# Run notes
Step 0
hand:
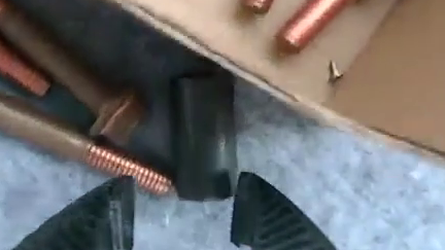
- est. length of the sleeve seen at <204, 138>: 3 cm
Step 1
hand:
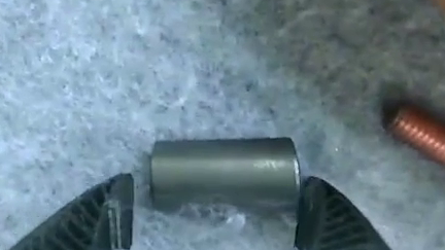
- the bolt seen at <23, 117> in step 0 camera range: 13 cm
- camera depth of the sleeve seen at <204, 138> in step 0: 13 cm
